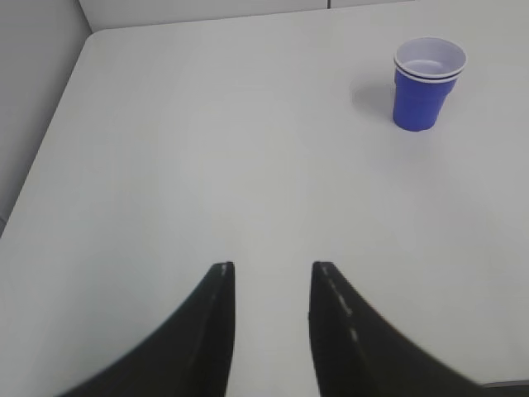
> the cup at (431, 64) broader than 0.095m
(yes/no)
no
> What's the depth to the cup at (431, 64)?
0.461m
